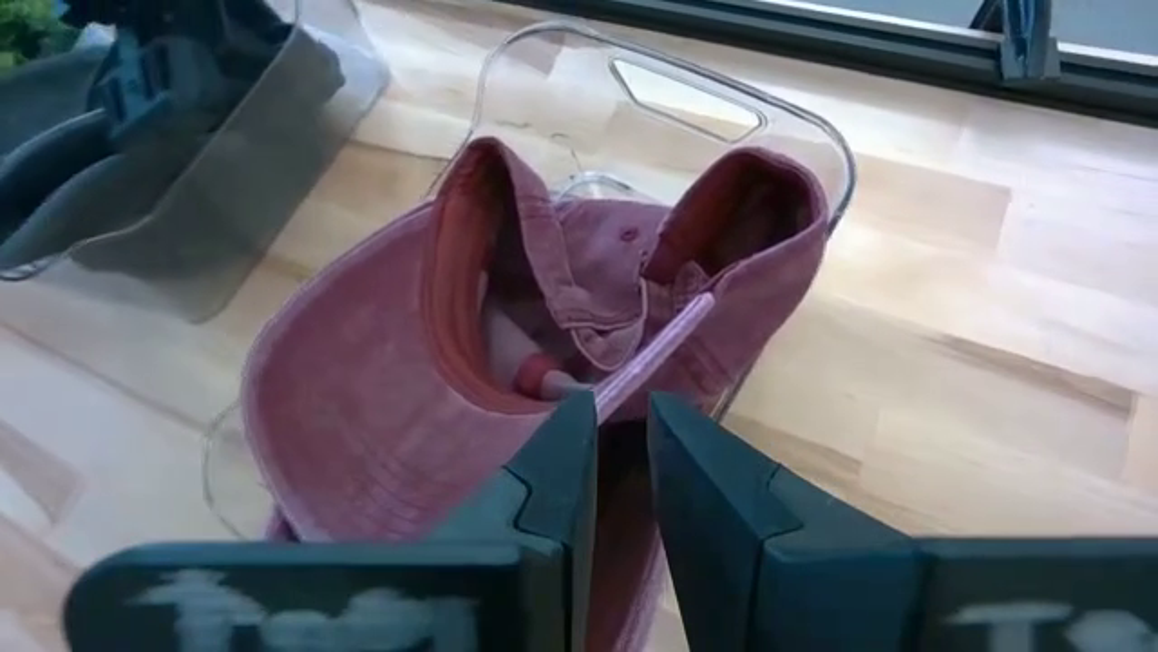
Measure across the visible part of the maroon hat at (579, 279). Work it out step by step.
True size ≈ 22.1 cm
Opposite edges: (247, 428), (812, 176)
Size in pixels = √((812 − 247)² + (428 − 176)²) = 619 px
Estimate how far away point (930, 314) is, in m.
0.30
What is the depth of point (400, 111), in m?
0.41
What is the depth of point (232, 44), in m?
0.31
